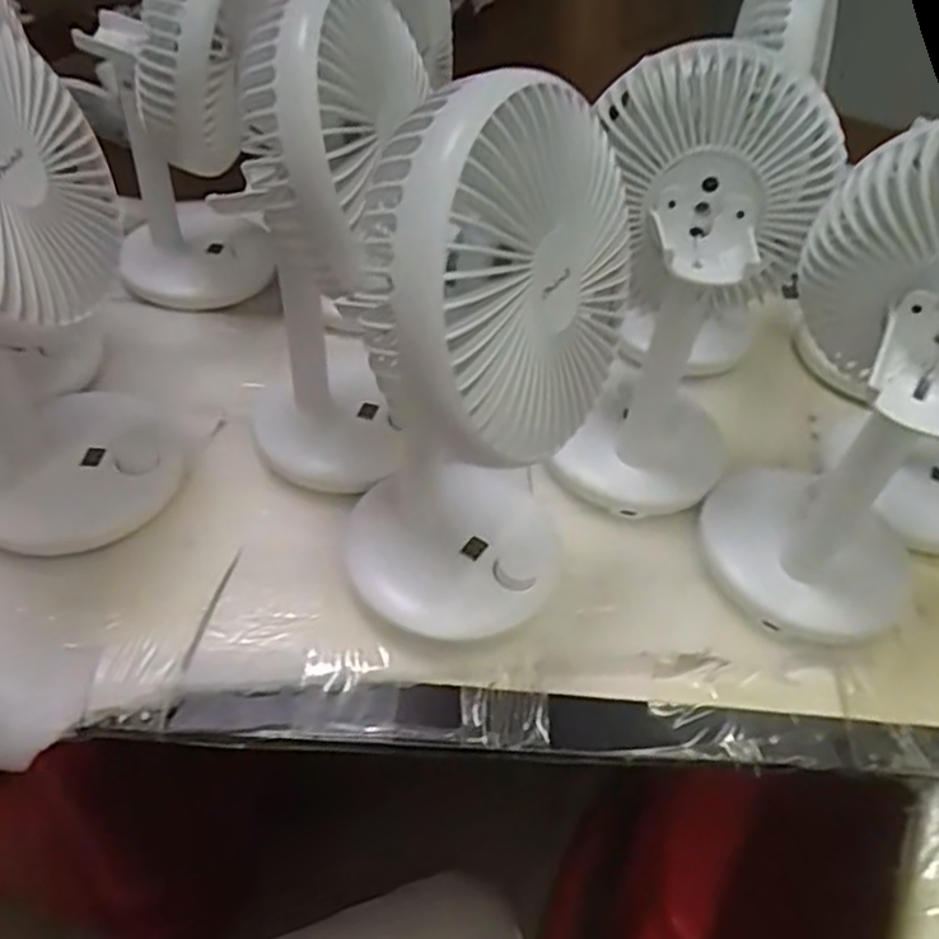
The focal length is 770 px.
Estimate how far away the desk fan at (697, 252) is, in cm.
40.4
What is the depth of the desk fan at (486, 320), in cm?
31.6
